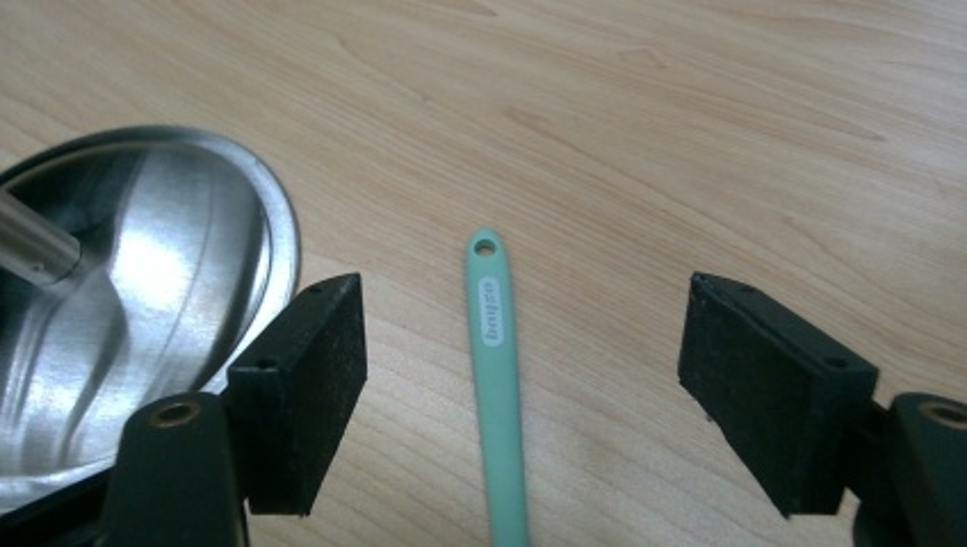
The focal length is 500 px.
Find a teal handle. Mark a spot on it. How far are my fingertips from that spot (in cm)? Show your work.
Where the fingertips would meet: at (521, 302), depth ≈ 11.2 cm
Teal handle: at (491, 322), depth ≈ 16.0 cm
Ahead = object depth - fingertip depth = 16.0 - 11.2 = 4.8 cm
Right of the fingertips ≈ -0.6 cm
Down from the fingertips ≈ 0.9 cm
Straight-line distance = √(ahead² + right² + down²) = √(4.8² + (-0.6)² + 0.9²) = 4.9 cm
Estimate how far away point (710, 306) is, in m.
0.09
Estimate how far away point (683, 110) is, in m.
0.21
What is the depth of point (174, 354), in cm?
16.2
